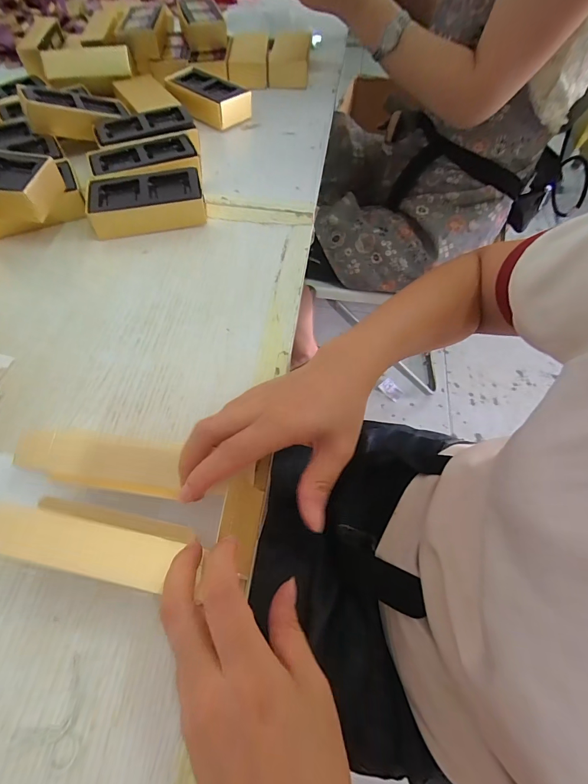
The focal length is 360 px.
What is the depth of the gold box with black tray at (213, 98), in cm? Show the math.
Endpoints: (164, 78), (251, 118)
Real size ≈ 12.8 cm
Size in the image = √((251 - 164)² + (118 - 78)²) = 96 px
Depth = focal length × real size / size in the image = 360 × 12.8 / 96 = 48.0 cm
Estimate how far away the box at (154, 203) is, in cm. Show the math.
Endpoints: (86, 212), (203, 196)
Real size ≈ 12.3 cm
Size in the image = √((203 - 86)² + (212 - 196)²) = 118 px
Depth = focal length × real size / size in the image = 360 × 12.3 / 118 = 37.5 cm
